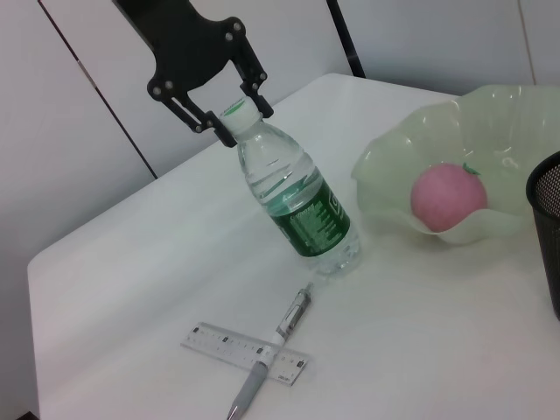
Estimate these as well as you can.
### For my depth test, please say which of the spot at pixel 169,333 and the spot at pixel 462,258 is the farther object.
the spot at pixel 169,333

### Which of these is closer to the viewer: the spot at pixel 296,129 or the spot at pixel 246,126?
the spot at pixel 246,126

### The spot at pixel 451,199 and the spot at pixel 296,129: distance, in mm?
about 403 millimetres

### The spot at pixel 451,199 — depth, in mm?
about 437 millimetres

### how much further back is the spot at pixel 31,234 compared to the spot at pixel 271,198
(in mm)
about 394 millimetres

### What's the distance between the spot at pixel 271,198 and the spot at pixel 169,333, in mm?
about 194 millimetres

